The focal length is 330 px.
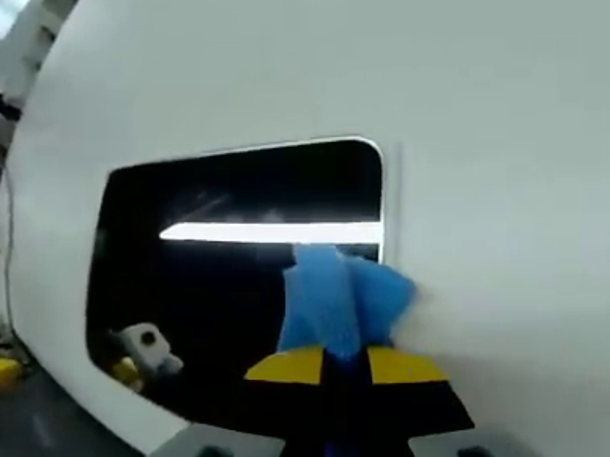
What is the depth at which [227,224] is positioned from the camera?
0.581 feet

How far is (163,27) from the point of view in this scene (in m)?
0.281

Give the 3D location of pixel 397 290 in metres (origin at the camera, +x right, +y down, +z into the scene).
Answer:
(0.032, 0.022, 0.112)

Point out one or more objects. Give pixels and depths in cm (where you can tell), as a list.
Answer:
- blue cleaning cloth [339, 300]: 11.0 cm
- dark rectangular mirror [224, 240]

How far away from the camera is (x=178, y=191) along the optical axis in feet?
0.657

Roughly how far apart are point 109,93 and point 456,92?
0.341 m

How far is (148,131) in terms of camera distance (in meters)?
0.240

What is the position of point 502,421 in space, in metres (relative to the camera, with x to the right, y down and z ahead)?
(0.081, 0.085, 0.106)

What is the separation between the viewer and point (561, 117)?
115mm

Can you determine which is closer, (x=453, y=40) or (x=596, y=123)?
(x=596, y=123)

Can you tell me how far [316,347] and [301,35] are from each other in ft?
0.610

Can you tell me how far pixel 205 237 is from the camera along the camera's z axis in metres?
0.182

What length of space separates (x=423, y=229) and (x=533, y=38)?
0.124m

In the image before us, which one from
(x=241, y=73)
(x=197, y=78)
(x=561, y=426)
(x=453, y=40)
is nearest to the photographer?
(x=561, y=426)

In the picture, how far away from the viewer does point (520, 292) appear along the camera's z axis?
0.115 metres

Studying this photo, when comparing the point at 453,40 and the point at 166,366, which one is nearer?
the point at 453,40

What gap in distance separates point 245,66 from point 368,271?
0.168 meters

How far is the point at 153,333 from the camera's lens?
18.9 cm
